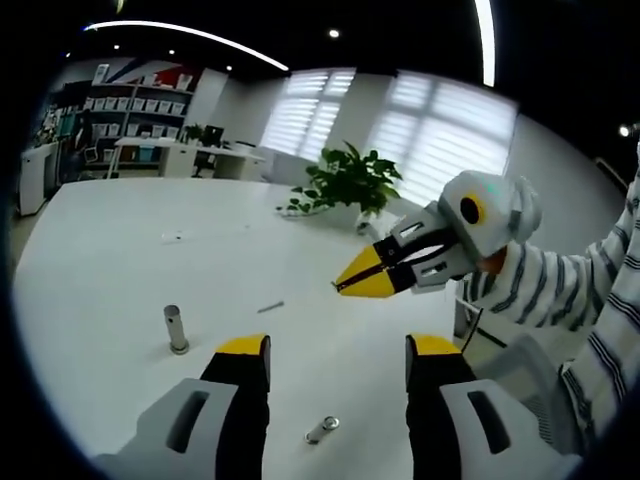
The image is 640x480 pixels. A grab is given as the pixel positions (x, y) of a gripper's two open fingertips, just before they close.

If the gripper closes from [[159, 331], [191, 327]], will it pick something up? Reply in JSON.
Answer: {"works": true}

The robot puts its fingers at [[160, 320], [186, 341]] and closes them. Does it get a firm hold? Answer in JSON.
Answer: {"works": true}

